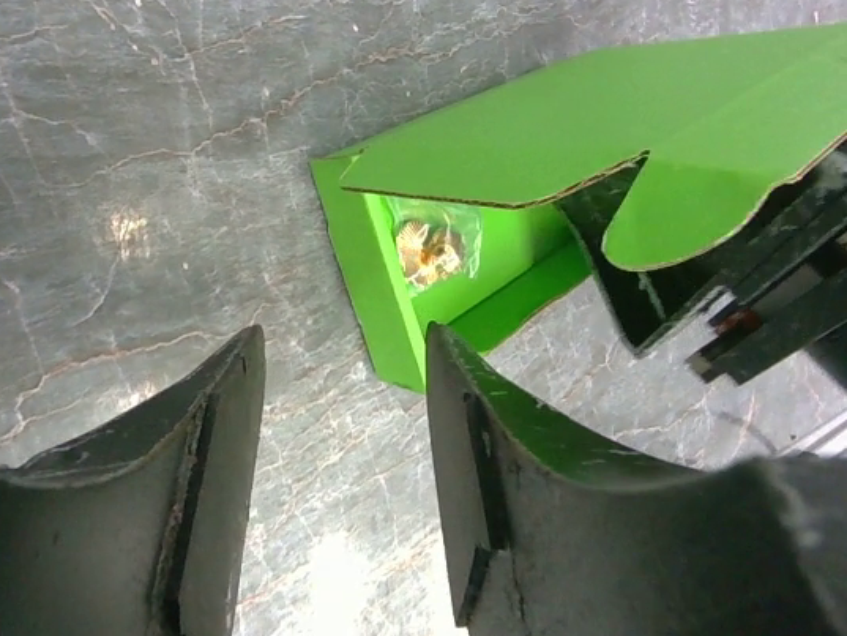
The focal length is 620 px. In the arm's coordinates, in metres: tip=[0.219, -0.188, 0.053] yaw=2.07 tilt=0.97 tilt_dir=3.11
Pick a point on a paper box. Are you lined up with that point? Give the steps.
Paper box: at (726, 119)
Spot straight below the gripper: (254, 320)
Gap right in the image ≈ 0.053 m
Gap up in the image ≈ 0.050 m
Image right, in the arm's axes = (cos(yaw), sin(yaw)) = (cos(2.07), sin(2.07)) = (-0.479, 0.878)
Image up, in the arm's axes = (-sin(yaw), cos(yaw)) = (-0.878, -0.479)
Move = gap right * image right + gap up * image up = 0.053 * (-0.479, 0.878) + 0.050 * (-0.878, -0.479) = (-0.069, 0.023) m
New position = tip + move = (0.219, -0.188) + (-0.069, 0.023) = (0.150, -0.165) m
Length of the move = sqrt((-0.069)^2 + 0.023^2) = 0.073 m
Lined up (within 0.02 m)? 0.073 >= 0.02, so no
